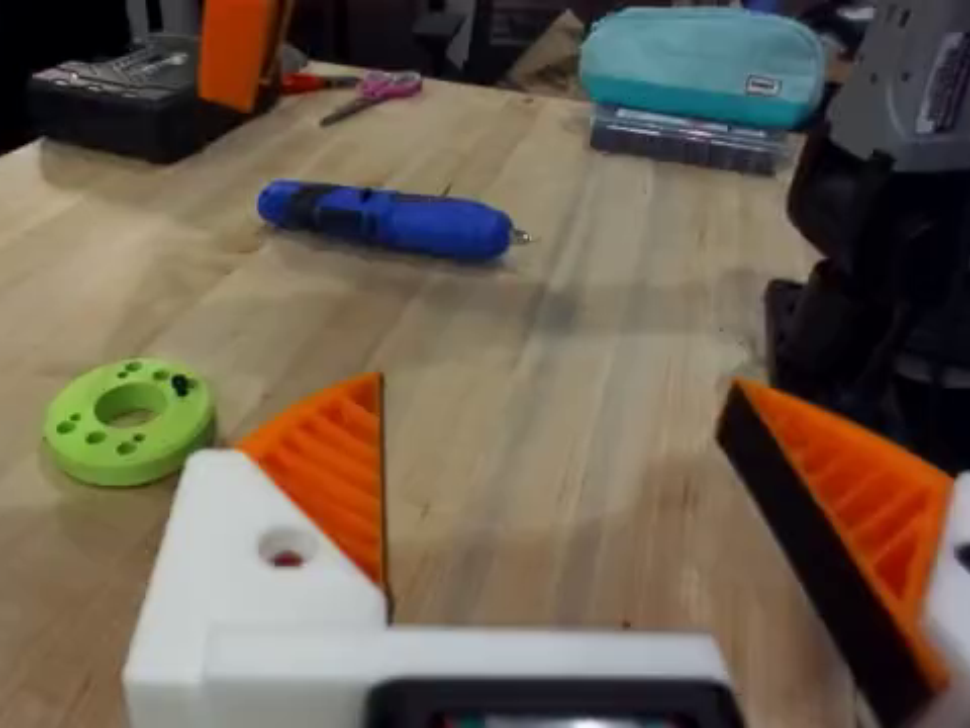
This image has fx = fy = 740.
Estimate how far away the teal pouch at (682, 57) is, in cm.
71.2
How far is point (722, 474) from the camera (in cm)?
40.0
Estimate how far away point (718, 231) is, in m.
0.634
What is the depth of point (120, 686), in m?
0.295
